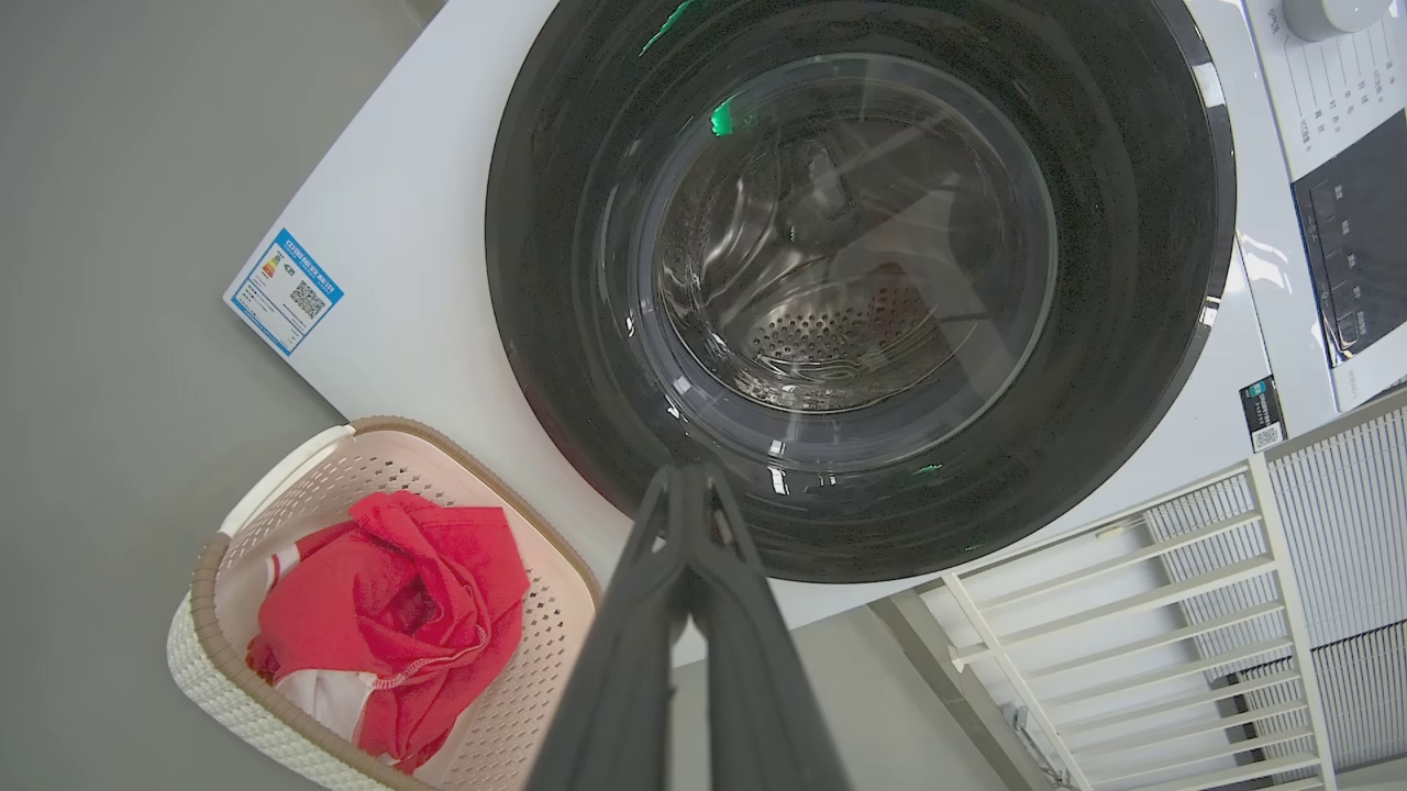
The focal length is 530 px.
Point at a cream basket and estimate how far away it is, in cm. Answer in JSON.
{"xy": [383, 454], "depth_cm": 40.3}
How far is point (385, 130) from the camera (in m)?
0.35
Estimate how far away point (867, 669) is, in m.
1.20
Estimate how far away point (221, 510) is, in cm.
38.2
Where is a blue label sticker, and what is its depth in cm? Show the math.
Pixel: (286, 298)
Edges: (256, 265), (319, 322)
Size in the image = sqrt((319 - 256)**2 + (322 - 265)**2) = 85 px
Physical size ~ 6.7 cm
Depth = focal length * physical size / size in the image = 530 * 6.7 / 85 = 41.8 cm
